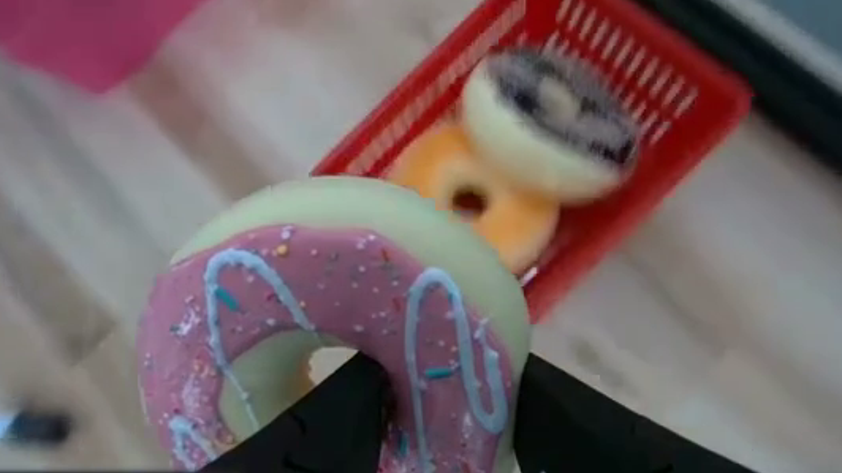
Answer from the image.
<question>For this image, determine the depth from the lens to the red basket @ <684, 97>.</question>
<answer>about 21.3cm</answer>
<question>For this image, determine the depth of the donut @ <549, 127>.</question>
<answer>about 21.2cm</answer>
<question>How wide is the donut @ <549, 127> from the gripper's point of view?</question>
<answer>about 7.8cm</answer>
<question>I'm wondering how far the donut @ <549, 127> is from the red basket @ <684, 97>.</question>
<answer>about 5.8cm</answer>
